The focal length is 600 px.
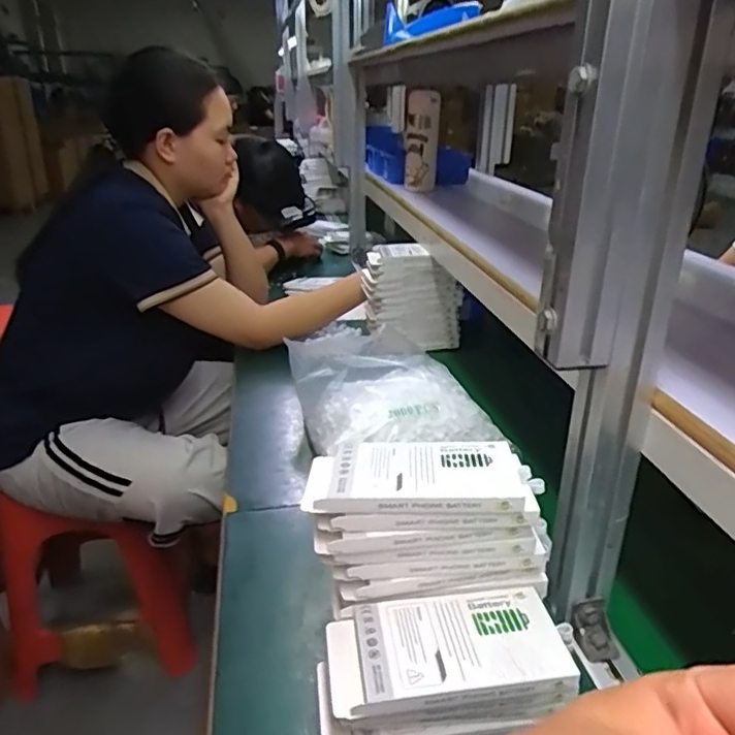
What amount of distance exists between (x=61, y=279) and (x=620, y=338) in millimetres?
936

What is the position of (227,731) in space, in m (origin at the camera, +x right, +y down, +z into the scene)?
(-0.106, 0.275, 0.452)

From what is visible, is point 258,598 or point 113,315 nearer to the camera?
point 258,598

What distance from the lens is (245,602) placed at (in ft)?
1.800

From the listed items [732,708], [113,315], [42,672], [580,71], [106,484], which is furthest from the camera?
[42,672]

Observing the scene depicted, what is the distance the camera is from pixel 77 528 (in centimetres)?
106.7

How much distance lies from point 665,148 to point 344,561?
0.338 meters

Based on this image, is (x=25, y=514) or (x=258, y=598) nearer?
(x=258, y=598)

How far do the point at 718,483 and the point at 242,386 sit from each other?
2.297 feet

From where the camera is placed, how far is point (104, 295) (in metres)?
1.016

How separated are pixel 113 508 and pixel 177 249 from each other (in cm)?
42.9

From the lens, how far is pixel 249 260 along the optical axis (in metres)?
1.229

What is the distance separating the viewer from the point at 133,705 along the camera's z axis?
1.217 metres

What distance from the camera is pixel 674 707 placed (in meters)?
0.163

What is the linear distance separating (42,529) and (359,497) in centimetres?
89.8

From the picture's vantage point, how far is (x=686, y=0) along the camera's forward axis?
1.075ft

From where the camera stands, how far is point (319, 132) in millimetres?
2143

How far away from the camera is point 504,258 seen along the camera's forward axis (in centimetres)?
128.8

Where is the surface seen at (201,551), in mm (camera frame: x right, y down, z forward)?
(-424, 471, 1531)

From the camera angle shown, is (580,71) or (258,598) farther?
(258,598)

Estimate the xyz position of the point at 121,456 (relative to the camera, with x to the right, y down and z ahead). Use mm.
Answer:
(-379, 137, 920)

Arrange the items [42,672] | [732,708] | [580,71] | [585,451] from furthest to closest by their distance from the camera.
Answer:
1. [42,672]
2. [585,451]
3. [580,71]
4. [732,708]

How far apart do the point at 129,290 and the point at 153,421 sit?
283 mm
